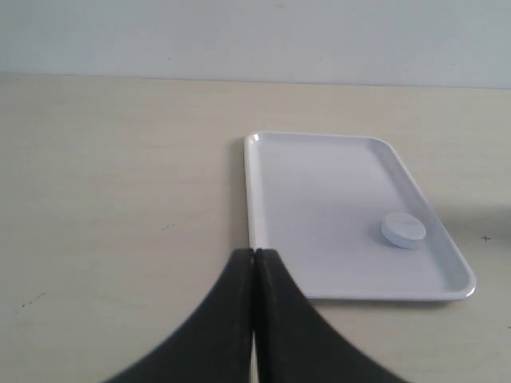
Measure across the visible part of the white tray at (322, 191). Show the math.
Real size: about 19.2 cm
Edges: (248, 214), (438, 218)
Apparent size = sqrt((438 - 248)^2 + (218 - 214)^2) = 190 px
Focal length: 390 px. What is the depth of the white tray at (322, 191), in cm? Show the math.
Depth = focal length * real size / apparent size = 390 * 19.2 / 190 = 39.4 cm
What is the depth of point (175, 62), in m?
0.616
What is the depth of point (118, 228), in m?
0.355
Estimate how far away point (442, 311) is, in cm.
31.4
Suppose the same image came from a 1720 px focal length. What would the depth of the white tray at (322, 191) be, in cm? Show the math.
Depth = focal length * real size / apparent size = 1720 * 19.2 / 190 = 173.8 cm
